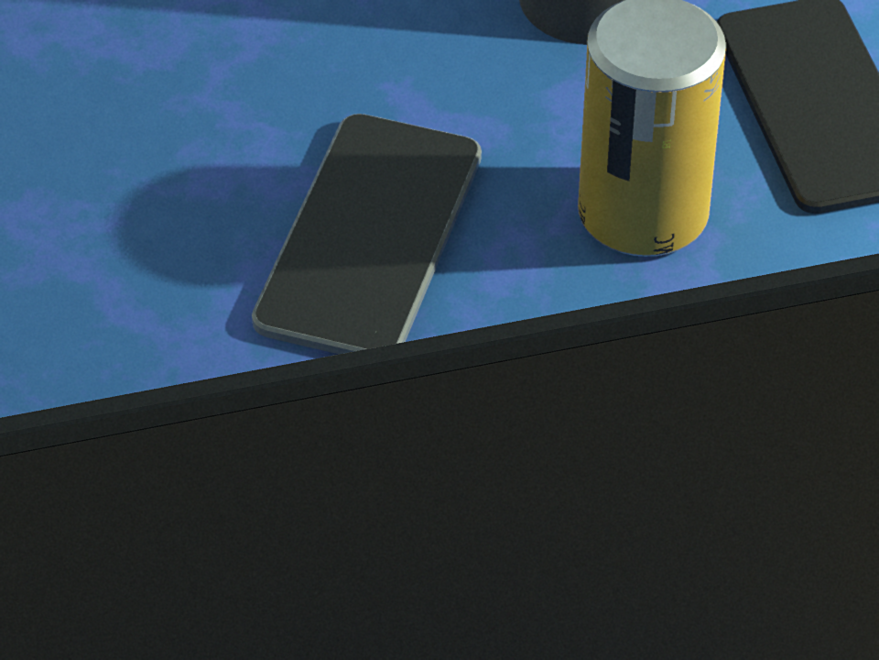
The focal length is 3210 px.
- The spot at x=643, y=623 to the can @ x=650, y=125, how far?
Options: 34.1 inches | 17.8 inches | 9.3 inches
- 17.8 inches
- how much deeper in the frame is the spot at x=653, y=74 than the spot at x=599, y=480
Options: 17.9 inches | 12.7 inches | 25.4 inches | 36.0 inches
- 17.9 inches
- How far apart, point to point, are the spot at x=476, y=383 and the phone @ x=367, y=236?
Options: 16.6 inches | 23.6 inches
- 23.6 inches
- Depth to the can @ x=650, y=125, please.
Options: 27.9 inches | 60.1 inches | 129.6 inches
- 60.1 inches
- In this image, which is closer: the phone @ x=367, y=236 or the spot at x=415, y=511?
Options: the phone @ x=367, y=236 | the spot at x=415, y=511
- the spot at x=415, y=511
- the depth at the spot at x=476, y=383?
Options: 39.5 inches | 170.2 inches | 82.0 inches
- 39.5 inches
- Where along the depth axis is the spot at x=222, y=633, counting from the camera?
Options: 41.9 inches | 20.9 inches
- 41.9 inches
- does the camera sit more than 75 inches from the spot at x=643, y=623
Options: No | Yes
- No
